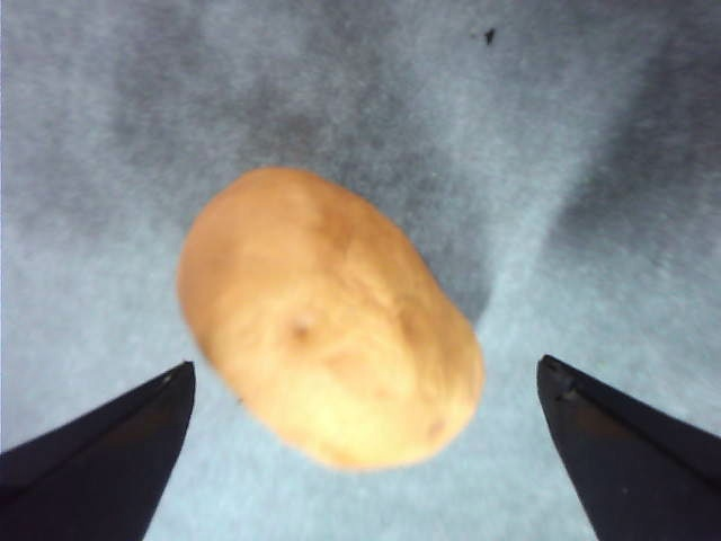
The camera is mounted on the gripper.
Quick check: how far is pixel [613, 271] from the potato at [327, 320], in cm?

10.7 centimeters

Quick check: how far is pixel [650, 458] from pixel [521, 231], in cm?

8.8 centimeters

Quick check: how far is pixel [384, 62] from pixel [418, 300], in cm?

7.1 centimeters

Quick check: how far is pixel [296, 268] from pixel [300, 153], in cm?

5.6 centimeters

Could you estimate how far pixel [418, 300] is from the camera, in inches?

4.9 inches

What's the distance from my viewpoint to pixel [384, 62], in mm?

147 millimeters

